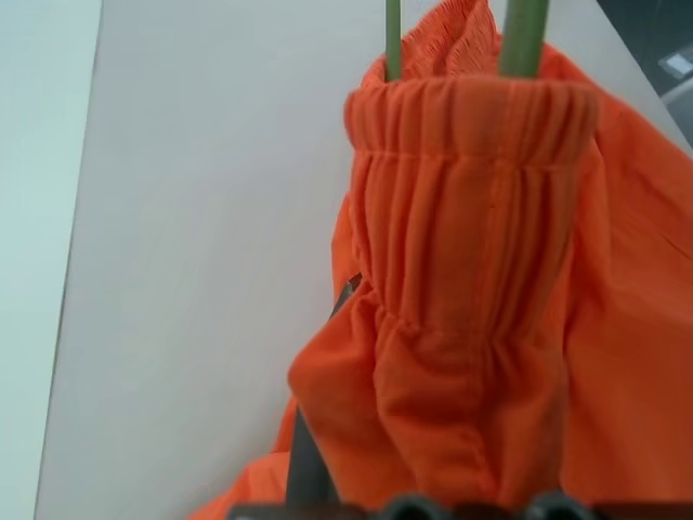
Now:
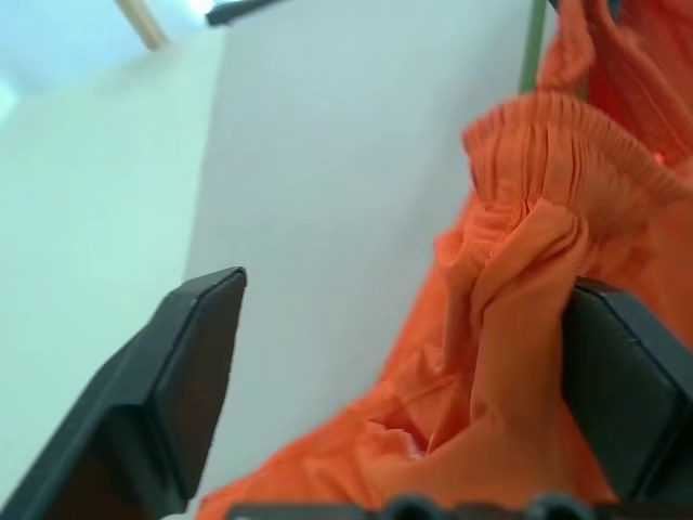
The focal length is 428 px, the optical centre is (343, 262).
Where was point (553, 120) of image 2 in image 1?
moved
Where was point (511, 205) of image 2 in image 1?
moved
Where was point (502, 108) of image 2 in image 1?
moved
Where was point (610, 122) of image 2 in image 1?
moved
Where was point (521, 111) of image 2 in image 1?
moved
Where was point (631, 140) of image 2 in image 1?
moved
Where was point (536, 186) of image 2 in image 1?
moved
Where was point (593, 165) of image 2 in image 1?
moved
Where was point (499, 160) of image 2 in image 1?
moved
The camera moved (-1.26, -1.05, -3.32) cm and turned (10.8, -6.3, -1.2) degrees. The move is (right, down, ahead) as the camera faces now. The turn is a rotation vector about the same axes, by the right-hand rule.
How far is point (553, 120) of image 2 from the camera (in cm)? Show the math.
Same point in image 1: it moved, so can't triangulate
Depth by eye ≈ 8.7 cm
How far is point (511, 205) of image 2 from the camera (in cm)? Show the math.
Same point in image 1: it moved, so can't triangulate
Depth by eye ≈ 8.8 cm
